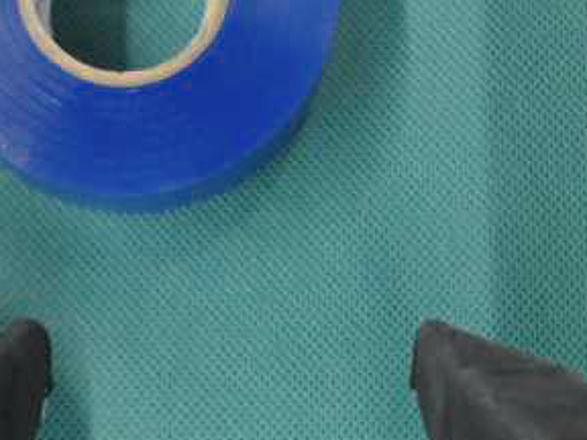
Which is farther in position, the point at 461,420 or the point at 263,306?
the point at 263,306

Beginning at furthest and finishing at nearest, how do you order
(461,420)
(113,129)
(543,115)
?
(543,115) > (113,129) > (461,420)

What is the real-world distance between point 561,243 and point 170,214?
7.1 centimetres

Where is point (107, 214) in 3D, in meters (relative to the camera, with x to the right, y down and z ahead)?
(-0.034, -0.001, 0.242)

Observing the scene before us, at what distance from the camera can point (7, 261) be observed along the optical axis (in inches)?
9.46

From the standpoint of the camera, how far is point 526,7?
9.87 inches

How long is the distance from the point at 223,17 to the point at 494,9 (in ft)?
0.175

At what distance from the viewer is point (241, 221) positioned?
0.243 metres

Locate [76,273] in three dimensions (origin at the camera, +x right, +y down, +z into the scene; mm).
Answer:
(-40, 10, 240)

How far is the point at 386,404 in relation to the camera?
9.32 inches

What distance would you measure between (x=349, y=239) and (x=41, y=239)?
56mm

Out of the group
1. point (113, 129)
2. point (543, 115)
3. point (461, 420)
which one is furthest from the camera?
point (543, 115)

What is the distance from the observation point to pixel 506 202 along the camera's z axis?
0.244 metres

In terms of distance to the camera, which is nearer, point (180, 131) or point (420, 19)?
point (180, 131)

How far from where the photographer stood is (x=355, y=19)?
250mm

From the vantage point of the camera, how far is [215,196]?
9.52 inches

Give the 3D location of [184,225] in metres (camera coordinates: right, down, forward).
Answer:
(-0.020, 0.001, 0.242)

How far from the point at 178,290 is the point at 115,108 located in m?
0.035

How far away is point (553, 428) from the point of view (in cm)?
11.1

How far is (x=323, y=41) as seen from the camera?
0.230 metres

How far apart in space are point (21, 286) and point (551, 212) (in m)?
0.097

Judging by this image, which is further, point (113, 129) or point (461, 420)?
point (113, 129)
